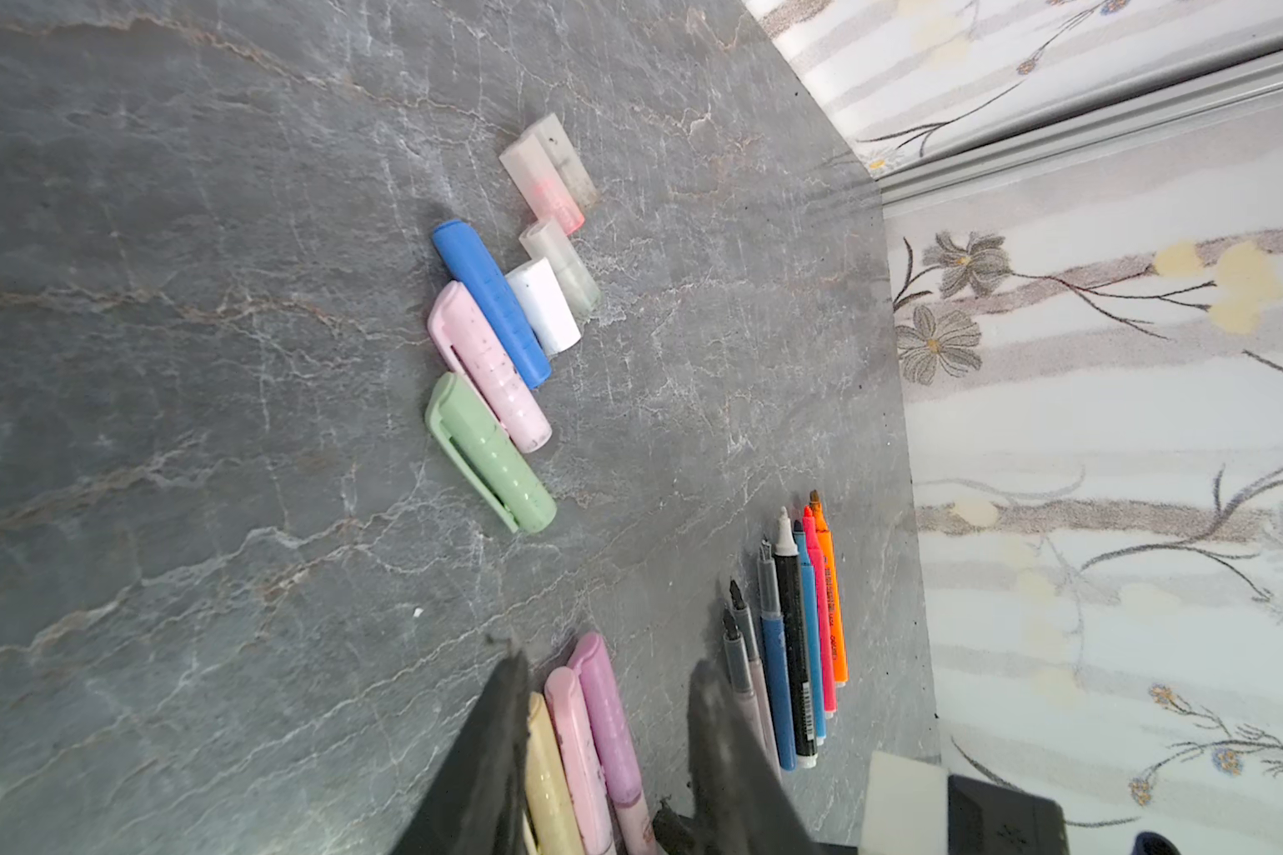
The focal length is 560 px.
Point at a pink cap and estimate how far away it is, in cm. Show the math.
Pixel: (462, 333)
Opposite edges: (437, 296), (535, 449)
Size in pixels = sqrt((535 - 437)^2 + (449 - 296)^2) = 182 px
Actual size ≈ 5.6 cm
Distance = focal length * actual size / size in pixels = 560 * 5.6 / 182 = 17.2 cm
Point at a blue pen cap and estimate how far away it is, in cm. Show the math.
Pixel: (456, 239)
Opposite edges: (444, 223), (547, 378)
Size in pixels = sqrt((547 - 444)^2 + (378 - 223)^2) = 186 px
Actual size ≈ 5.7 cm
Distance = focal length * actual size / size in pixels = 560 * 5.7 / 186 = 17.2 cm
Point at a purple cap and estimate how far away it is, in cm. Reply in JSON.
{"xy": [589, 659], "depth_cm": 19.6}
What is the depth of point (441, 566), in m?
0.165
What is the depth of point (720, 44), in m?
0.371
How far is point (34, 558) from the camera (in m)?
0.100
